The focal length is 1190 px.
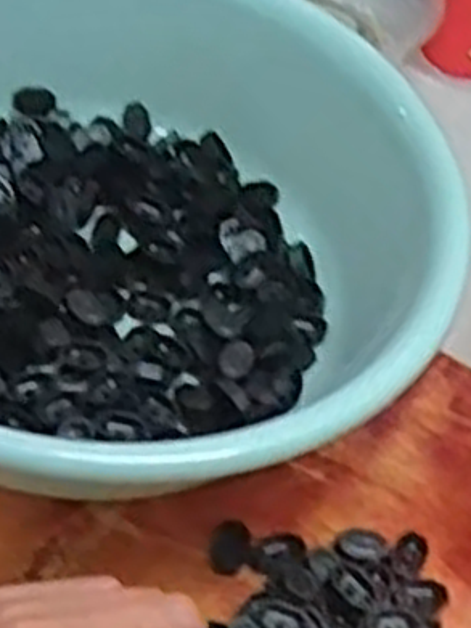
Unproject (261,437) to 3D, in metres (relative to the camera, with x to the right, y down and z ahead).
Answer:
(0.009, 0.042, 0.408)

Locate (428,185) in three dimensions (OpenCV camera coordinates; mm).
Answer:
(78, -52, 491)

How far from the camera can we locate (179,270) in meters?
0.57

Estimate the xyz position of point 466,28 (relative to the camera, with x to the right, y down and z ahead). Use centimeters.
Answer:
(13.3, -16.6, 70.3)

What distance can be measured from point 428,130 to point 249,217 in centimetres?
11.3

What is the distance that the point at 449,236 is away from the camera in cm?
48.1

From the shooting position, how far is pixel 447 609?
484mm

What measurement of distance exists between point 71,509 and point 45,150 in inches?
8.02

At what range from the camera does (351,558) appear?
487 millimetres

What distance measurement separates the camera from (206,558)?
0.49m

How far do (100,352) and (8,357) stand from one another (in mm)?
40

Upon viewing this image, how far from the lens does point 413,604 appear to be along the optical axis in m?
0.48

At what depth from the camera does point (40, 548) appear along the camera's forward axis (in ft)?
1.55

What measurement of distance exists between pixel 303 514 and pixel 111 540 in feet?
0.27

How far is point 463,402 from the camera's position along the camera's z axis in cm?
56.1

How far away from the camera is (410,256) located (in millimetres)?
480
